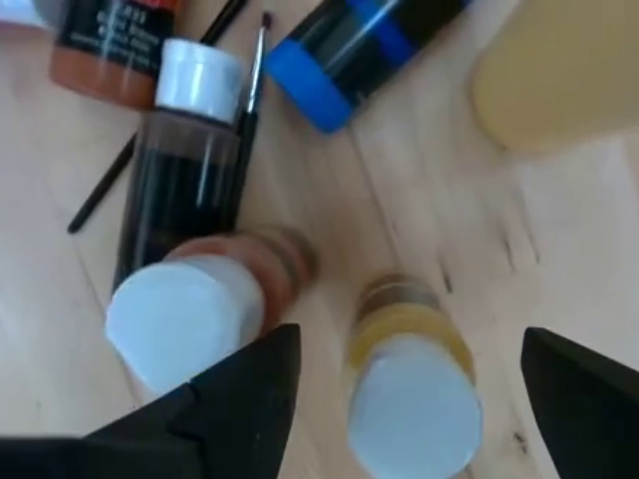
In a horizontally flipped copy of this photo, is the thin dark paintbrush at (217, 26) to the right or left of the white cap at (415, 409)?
right

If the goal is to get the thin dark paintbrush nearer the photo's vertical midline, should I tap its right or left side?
left

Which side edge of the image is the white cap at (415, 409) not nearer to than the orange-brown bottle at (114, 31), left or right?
left

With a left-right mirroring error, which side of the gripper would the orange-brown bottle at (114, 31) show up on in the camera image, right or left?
right

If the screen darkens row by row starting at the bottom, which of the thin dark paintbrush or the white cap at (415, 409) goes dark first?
the white cap

